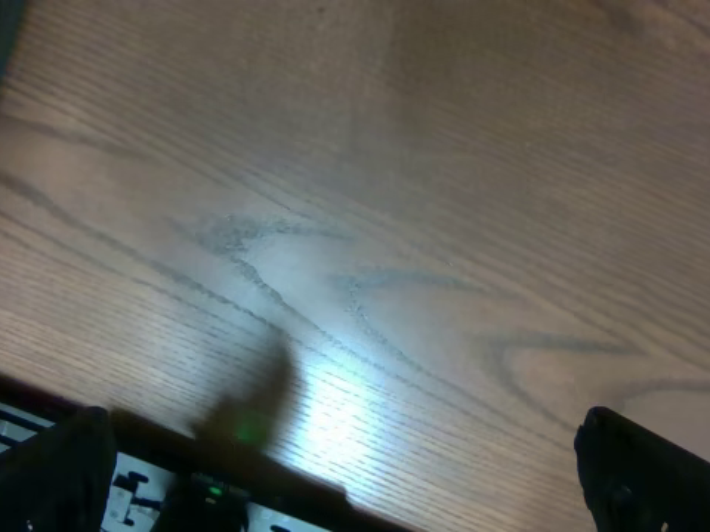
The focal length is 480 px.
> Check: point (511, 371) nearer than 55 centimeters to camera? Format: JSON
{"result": true}
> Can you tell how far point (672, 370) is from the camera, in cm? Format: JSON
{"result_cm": 34.8}
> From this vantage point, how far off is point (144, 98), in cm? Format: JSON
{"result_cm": 31.3}
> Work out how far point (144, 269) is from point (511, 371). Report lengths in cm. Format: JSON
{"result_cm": 27.5}
